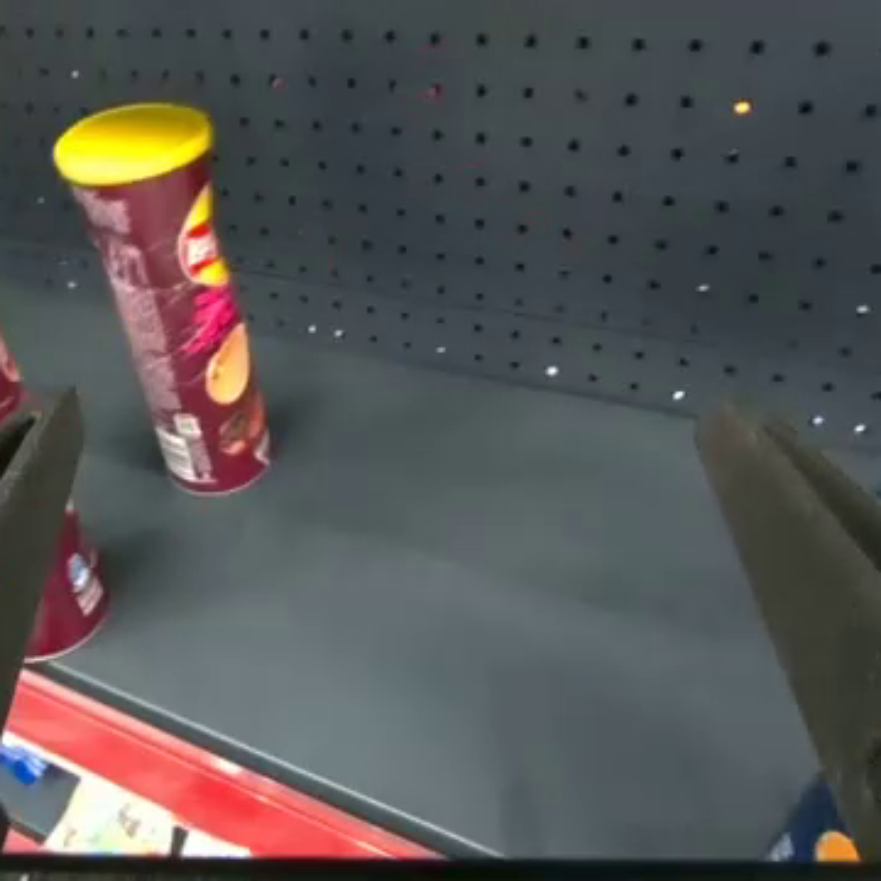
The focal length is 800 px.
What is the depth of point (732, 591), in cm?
37.8
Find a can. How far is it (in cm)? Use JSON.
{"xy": [135, 150], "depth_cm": 33.9}
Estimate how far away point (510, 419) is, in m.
0.490
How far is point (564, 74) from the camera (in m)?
0.391
